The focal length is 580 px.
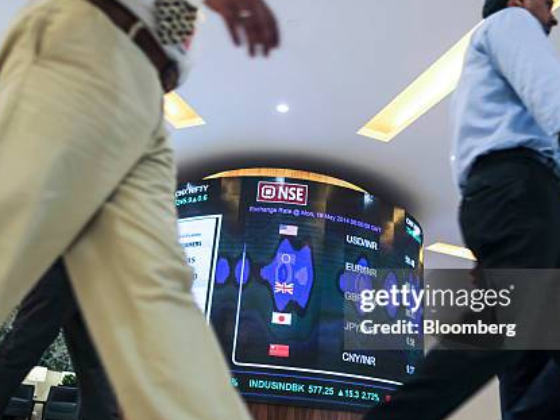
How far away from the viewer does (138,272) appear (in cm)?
85

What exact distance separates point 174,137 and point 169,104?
0.48 meters

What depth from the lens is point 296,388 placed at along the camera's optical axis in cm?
554

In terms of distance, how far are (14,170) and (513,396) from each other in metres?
1.46

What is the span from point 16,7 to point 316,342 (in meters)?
3.98

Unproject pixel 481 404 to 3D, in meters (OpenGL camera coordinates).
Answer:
(3.81, -3.68, -10.95)

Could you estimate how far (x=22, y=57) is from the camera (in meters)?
0.89

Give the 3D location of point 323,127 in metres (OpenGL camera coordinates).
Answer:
(0.45, 0.86, -6.04)

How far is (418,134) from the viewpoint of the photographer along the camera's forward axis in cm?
601

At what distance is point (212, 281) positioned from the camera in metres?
5.98

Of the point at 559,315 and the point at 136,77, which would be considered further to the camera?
the point at 559,315

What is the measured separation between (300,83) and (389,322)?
3.20 meters

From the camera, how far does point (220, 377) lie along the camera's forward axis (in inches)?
32.4

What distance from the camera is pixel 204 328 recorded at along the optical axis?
0.86 m

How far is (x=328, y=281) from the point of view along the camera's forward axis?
5.95 m

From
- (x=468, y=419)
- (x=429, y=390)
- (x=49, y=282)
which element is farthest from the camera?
(x=468, y=419)

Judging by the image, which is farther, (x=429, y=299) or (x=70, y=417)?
(x=70, y=417)

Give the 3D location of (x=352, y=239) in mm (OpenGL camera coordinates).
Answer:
(796, -326, -6328)

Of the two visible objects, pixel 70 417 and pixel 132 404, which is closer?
pixel 132 404

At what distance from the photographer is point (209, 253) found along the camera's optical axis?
6.16 metres

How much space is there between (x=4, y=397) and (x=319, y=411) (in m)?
4.15

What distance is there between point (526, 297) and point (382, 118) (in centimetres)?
490

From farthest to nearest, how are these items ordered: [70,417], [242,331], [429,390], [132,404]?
[70,417], [242,331], [429,390], [132,404]
